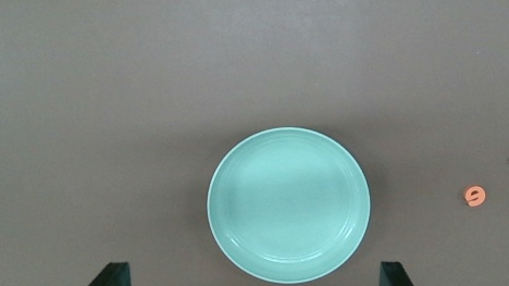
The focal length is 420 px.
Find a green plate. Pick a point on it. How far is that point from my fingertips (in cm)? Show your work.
Where the fingertips would meet: at (256, 271), depth ≈ 16.4 cm
Green plate: at (287, 200), depth ≈ 53.1 cm
Forward = object depth − fingertip depth = 53.1 − 16.4 = 36.7 cm
Right of the fingertips ≈ 1.6 cm
Down from the fingertips ≈ 4.9 cm
Distance = √(forward² + right² + down²) = √(36.7² + 1.6² + 4.9²) = 37.1 cm
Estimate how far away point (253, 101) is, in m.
0.520
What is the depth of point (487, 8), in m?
0.507
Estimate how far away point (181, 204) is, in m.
0.536
